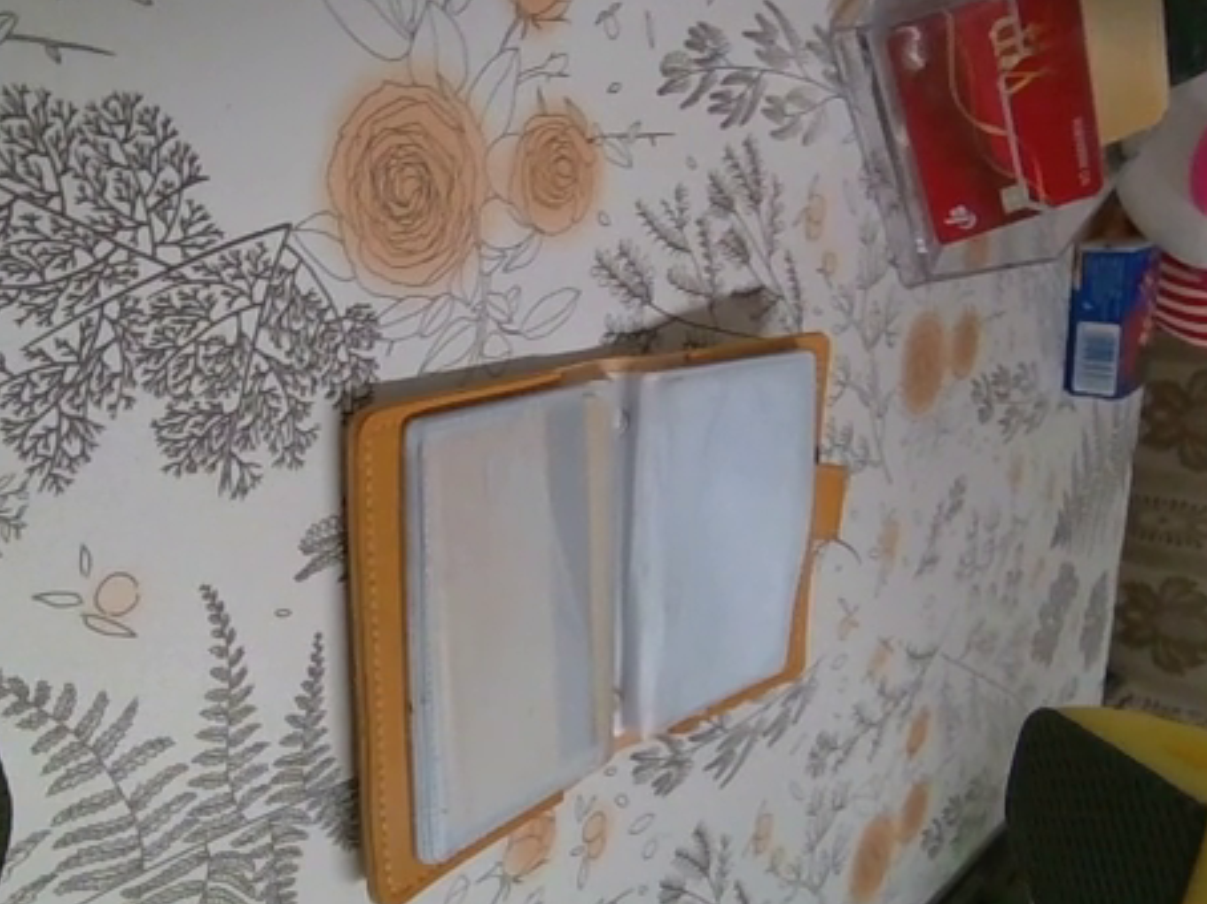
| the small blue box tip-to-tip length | 0.08 m |
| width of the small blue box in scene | 0.04 m |
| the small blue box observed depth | 0.49 m |
